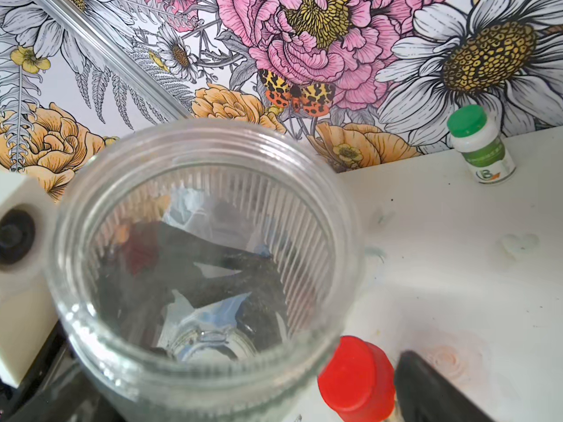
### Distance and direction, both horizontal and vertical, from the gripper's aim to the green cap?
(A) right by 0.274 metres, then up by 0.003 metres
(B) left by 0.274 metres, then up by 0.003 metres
A

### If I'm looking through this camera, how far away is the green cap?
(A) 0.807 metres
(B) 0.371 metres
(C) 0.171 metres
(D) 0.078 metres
B

